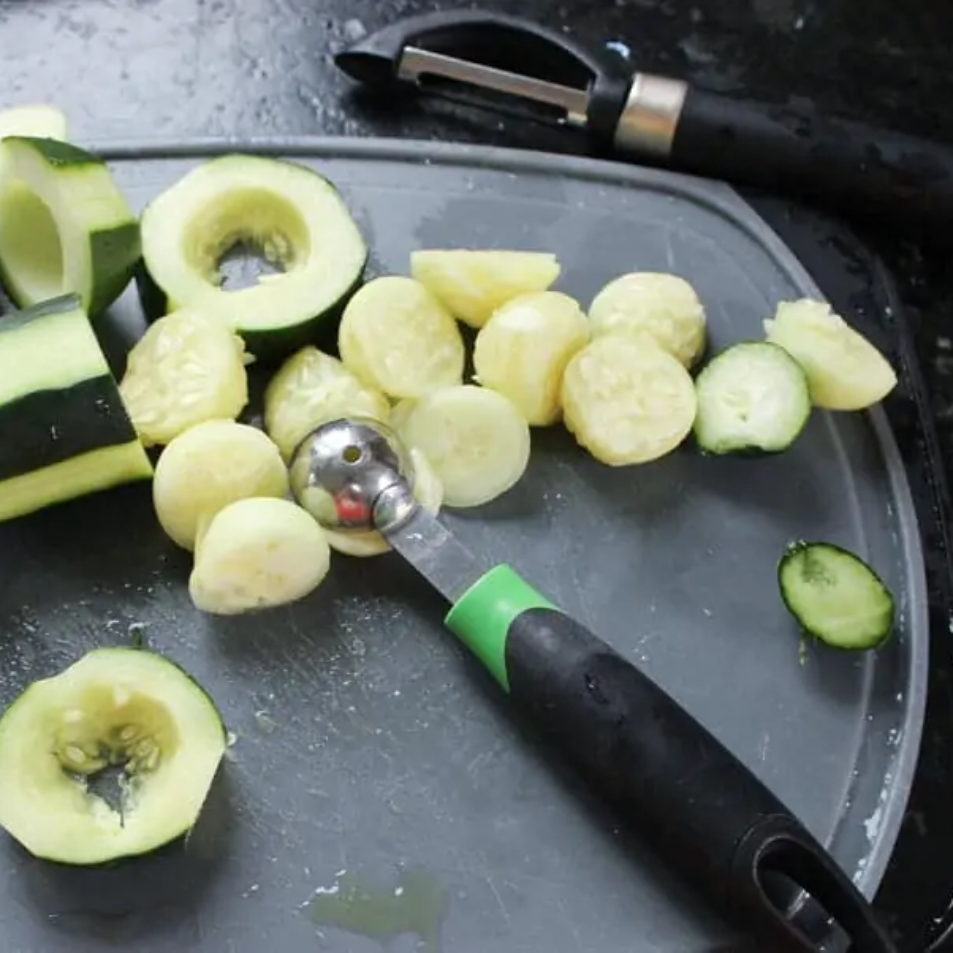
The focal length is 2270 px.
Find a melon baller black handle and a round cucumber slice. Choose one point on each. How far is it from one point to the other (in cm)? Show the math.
Melon baller black handle: pixel (678, 784), depth ≈ 44.7 cm
Round cucumber slice: pixel (97, 743), depth ≈ 47.0 cm
Gap across the image ≈ 11.7 cm
Depth gap = 47.0 − 44.7 = 2.3 cm
Straight-line distance = √(gap across the image² + depth gap²) = √(11.7² + 2.3²) = 11.9 cm
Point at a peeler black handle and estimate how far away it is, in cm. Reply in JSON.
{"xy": [850, 173], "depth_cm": 54.8}
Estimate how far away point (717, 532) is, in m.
0.506
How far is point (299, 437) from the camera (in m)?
0.501
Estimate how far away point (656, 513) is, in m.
0.508
